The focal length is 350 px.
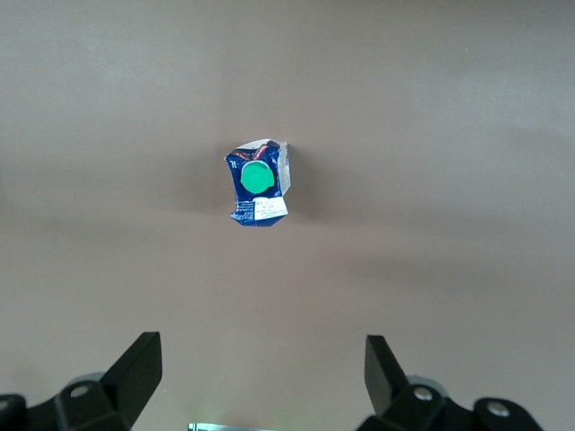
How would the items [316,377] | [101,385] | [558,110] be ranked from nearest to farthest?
1. [101,385]
2. [558,110]
3. [316,377]

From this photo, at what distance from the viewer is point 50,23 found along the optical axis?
499 millimetres

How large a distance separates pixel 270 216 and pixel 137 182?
29.6 cm

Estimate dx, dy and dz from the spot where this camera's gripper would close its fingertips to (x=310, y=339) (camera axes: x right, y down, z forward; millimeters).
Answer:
(48, 164, 468)

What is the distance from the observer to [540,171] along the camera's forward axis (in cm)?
55.1

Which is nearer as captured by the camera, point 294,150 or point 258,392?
point 294,150

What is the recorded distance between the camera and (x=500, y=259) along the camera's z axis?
59.0 cm

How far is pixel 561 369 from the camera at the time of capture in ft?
2.119

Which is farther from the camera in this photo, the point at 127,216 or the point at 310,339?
the point at 310,339

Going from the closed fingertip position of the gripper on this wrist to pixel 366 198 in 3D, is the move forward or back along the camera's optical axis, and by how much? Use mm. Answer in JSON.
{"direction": "forward", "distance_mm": 400}

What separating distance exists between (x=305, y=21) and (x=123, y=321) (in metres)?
0.584

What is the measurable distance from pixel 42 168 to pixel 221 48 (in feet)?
1.129

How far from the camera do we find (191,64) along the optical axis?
20.15 inches

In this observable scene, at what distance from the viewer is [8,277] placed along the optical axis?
0.603 metres

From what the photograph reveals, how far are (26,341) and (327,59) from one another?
72.3 centimetres

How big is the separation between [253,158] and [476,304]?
1.611 ft

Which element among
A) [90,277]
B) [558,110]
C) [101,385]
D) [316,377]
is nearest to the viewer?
[101,385]

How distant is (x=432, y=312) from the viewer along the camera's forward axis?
61.6cm

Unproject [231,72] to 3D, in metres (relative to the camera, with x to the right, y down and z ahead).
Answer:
(-0.087, -0.215, 0.514)

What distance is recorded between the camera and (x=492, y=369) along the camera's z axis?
25.44 inches

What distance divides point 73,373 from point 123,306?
0.598ft

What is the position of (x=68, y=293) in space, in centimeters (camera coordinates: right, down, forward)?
(-39.1, 13.5, 61.0)

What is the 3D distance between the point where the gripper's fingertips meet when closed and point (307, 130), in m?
0.421

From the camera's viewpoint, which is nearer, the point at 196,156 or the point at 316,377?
the point at 196,156

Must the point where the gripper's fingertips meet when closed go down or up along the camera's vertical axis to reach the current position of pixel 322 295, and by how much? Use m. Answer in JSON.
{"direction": "down", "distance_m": 0.078}

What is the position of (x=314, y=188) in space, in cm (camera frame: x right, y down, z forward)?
(4.0, -4.6, 56.0)

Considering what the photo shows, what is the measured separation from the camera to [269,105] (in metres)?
0.527
